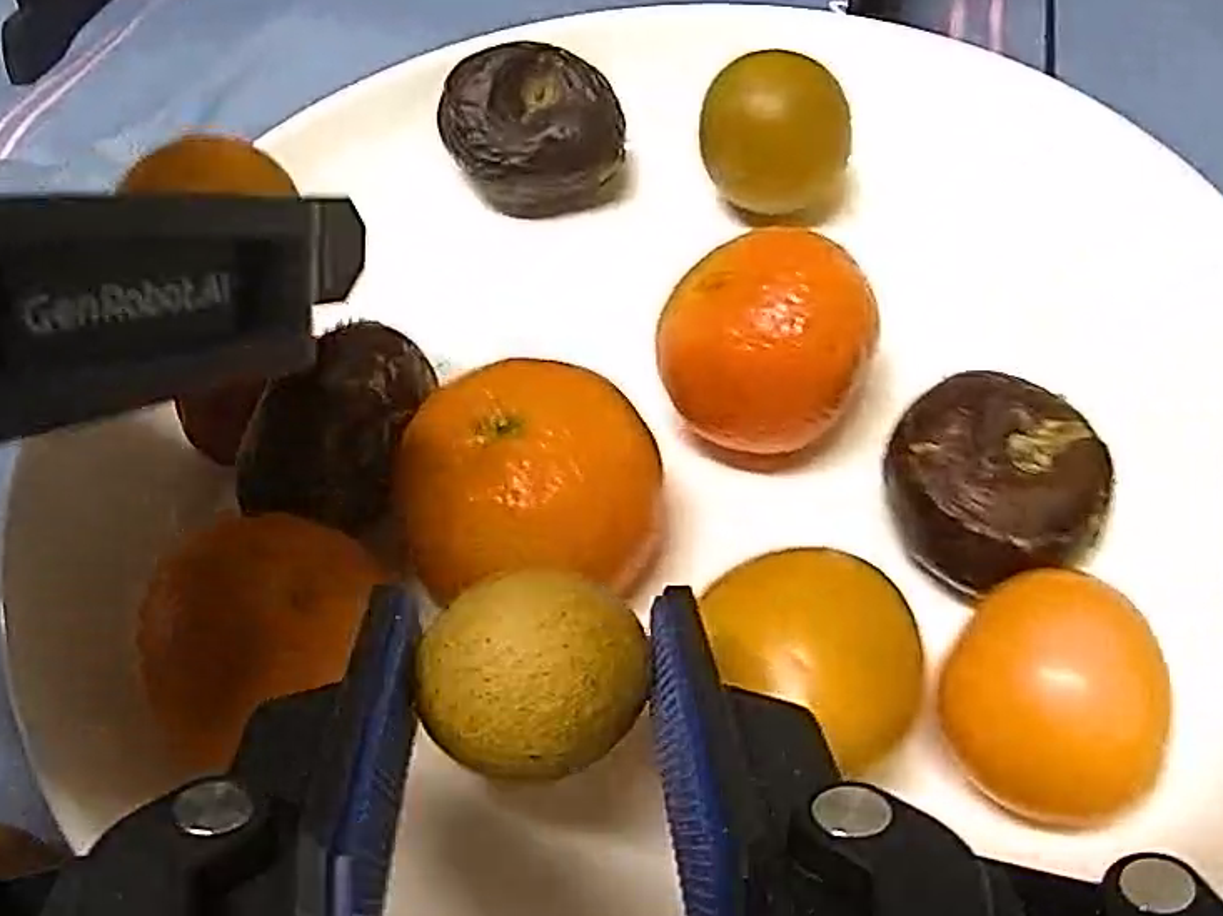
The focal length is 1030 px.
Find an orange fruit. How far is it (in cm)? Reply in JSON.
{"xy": [524, 468], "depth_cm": 15.6}
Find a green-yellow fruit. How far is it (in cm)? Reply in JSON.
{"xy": [533, 669], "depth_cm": 10.6}
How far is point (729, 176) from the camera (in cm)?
23.1
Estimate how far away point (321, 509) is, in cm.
16.4
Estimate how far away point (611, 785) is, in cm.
15.3
